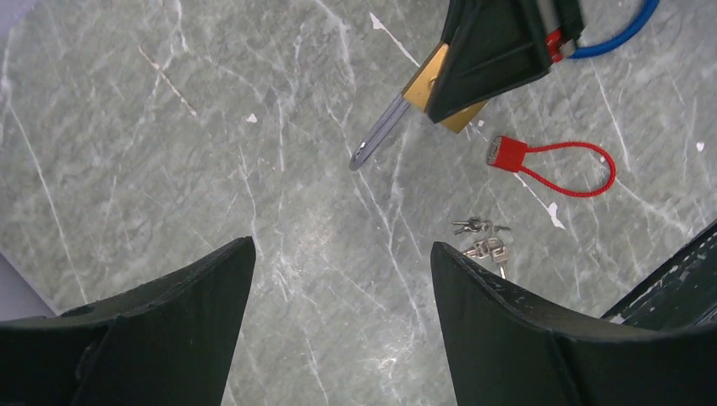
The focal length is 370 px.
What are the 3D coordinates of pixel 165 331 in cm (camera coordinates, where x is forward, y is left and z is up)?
(8.0, 4.3, -2.8)

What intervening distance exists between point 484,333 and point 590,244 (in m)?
0.397

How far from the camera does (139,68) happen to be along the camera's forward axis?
1.377 ft

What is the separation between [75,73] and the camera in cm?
42.2

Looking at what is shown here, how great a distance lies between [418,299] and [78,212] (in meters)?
0.410

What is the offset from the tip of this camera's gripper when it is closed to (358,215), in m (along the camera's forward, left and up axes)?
(0.267, -0.007, 0.006)

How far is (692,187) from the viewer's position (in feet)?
1.327

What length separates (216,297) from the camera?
0.108 metres

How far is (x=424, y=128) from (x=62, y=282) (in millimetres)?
460

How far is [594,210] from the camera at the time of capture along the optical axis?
16.07 inches

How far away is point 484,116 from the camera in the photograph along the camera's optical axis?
1.344ft

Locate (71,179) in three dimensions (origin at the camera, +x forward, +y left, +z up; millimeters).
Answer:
(425, 337, 30)

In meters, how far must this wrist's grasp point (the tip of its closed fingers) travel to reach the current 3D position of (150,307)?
0.082

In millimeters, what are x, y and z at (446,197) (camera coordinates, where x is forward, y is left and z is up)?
(413, -100, 9)

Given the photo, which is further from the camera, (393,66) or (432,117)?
(393,66)

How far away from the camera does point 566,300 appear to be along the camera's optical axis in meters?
0.411

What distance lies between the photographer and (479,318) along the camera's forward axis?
0.091 m

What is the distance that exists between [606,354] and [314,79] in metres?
0.411

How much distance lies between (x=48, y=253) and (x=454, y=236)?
476 millimetres

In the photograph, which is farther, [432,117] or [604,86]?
[604,86]

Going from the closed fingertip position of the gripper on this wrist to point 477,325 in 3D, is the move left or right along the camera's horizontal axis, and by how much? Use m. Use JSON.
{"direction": "right", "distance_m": 0.037}

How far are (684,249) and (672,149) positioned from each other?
11.6cm

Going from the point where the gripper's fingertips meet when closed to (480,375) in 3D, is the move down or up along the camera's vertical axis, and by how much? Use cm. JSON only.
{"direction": "down", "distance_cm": 2.5}

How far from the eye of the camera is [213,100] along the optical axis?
0.418 metres
